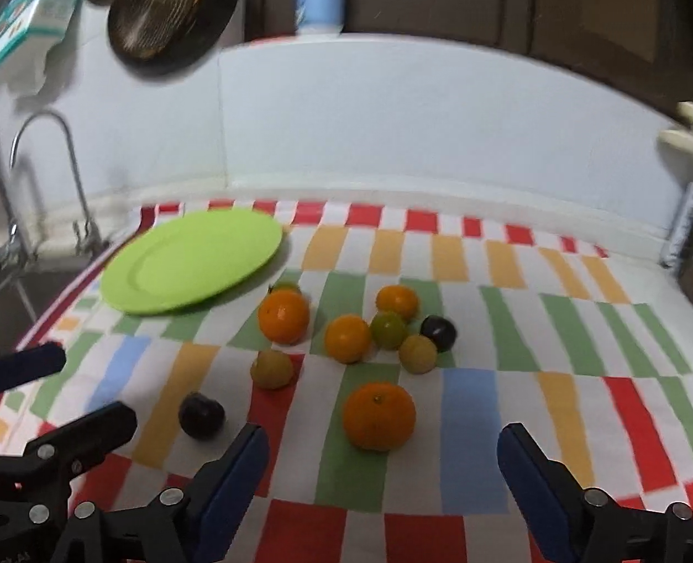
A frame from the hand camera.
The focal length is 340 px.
pixel <155, 366> depth value ... 23 cm
distance camera to pixel <535, 424> ... 18 cm
sensor-to-pixel <353, 131> distance ... 41 cm
pixel <449, 206> depth ... 43 cm
estimated depth of pixel <234, 233> ... 40 cm
dist pixel <538, 256> to pixel <234, 233> ... 38 cm
